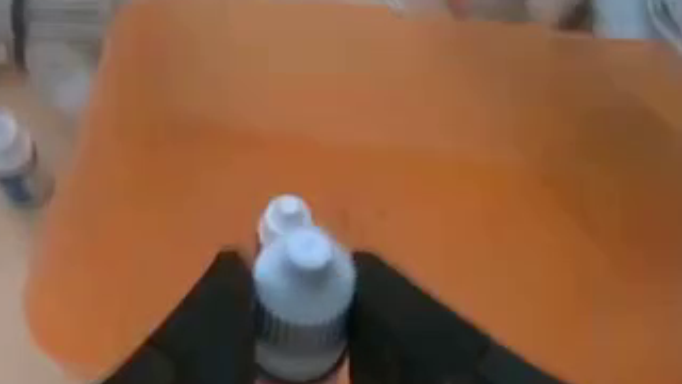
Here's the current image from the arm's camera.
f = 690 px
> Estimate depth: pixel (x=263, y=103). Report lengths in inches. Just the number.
10.5
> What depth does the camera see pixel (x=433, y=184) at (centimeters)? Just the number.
28.0
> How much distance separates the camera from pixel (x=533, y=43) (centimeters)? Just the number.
24.4
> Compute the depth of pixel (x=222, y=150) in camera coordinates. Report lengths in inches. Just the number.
10.6
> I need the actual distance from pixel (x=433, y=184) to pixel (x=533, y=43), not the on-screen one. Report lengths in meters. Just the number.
0.066
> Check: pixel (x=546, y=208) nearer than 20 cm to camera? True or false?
False
